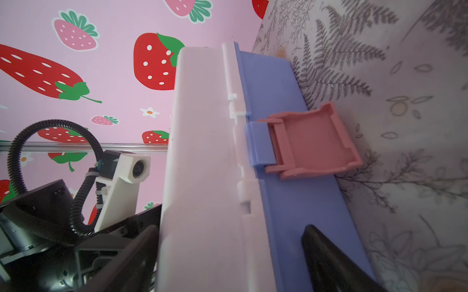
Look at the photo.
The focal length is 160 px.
The Euclidean distance from the gripper fingertips to the salmon-pink plastic latch is 3.2 in.
